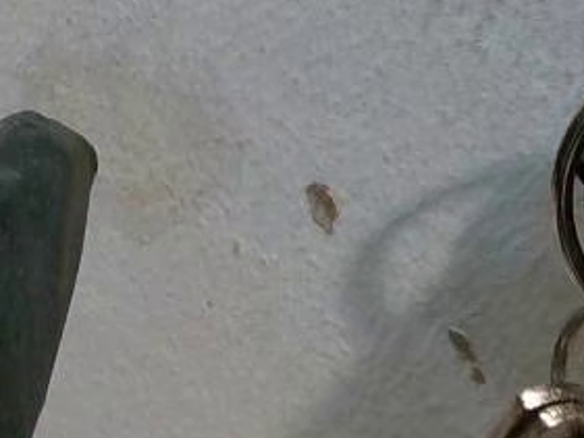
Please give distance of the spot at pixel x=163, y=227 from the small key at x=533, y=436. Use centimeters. About 9.3 cm
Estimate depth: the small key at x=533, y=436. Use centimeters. About 12.1 cm
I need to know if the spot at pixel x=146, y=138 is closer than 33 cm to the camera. Yep
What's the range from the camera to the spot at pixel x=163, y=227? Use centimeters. About 18.5 cm
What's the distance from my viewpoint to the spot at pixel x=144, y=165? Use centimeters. About 18.5 cm
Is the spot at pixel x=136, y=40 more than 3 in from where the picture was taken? Yep
